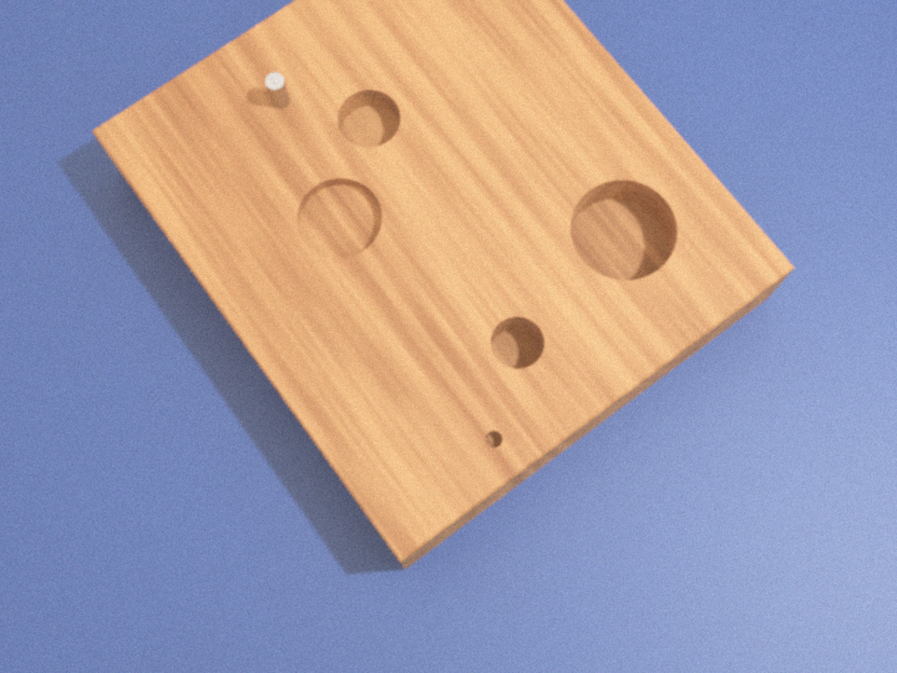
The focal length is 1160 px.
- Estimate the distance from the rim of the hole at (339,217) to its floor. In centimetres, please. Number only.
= 0.4
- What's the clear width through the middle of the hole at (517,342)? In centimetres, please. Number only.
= 1.3
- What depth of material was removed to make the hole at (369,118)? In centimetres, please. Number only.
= 0.9
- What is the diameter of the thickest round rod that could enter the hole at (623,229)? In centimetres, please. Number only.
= 2.6
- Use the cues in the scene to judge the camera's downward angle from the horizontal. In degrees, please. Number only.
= 75
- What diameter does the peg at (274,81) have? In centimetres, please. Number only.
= 0.5
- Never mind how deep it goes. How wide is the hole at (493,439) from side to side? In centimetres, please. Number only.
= 0.4
